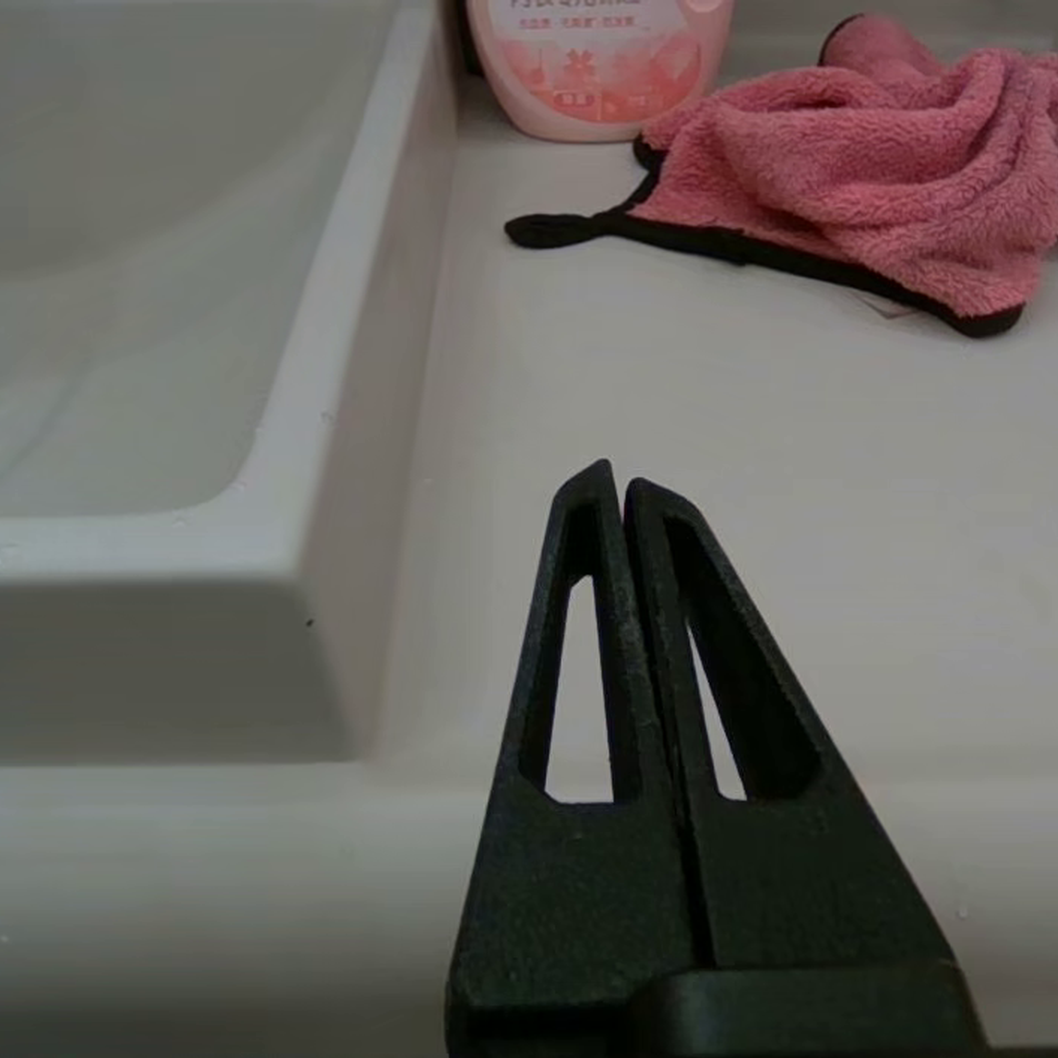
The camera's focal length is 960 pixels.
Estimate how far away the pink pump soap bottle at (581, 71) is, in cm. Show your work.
Real span: about 9.4 cm
Edges: (485, 71), (716, 71)
Span in the image = 716 - 485 = 231 px
Distance from the camera = focal length * real span / span in the image = 960 * 9.4 / 231 = 39.1 cm
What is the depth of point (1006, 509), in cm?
24.6
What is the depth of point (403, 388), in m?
0.257
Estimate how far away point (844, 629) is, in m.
0.220
